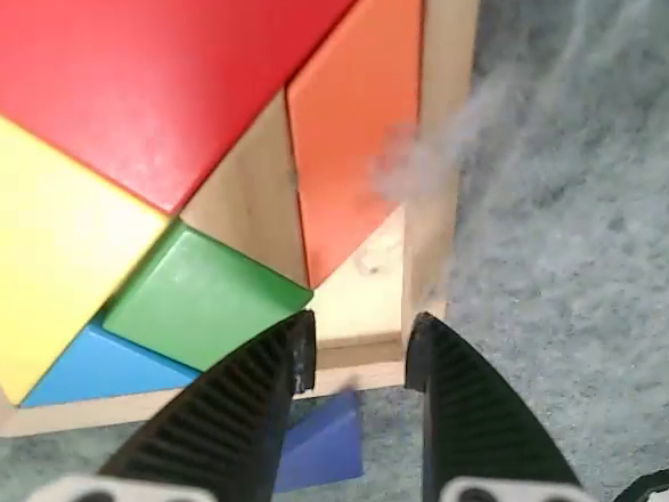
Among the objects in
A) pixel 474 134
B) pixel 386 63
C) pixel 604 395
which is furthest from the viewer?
pixel 604 395

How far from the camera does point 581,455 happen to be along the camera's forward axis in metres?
0.194

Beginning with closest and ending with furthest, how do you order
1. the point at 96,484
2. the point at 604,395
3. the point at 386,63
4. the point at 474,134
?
the point at 96,484, the point at 386,63, the point at 474,134, the point at 604,395

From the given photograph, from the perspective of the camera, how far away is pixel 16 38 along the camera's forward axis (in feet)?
0.297

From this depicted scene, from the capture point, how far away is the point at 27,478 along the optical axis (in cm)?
16.6

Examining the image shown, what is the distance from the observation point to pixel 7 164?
0.104 m

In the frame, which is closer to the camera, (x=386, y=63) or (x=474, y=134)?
(x=386, y=63)

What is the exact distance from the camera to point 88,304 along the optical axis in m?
0.122

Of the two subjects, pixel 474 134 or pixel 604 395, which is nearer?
pixel 474 134

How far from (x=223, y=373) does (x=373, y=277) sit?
47 millimetres

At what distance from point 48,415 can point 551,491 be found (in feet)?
0.421

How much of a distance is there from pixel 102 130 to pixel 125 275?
0.035 metres

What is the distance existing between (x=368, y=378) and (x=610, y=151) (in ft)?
0.286

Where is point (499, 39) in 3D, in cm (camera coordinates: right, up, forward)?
(3.4, 4.4, 10.5)

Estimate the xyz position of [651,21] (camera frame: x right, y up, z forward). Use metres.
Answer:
(0.067, 0.049, 0.105)

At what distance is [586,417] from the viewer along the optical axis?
0.181m

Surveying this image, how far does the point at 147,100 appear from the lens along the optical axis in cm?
9.8

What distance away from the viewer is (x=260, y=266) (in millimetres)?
120

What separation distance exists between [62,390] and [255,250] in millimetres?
66

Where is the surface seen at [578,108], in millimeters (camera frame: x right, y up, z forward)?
(56, 32, 115)

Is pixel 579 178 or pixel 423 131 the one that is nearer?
pixel 423 131

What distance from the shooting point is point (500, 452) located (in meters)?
0.084

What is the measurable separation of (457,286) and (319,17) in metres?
0.080
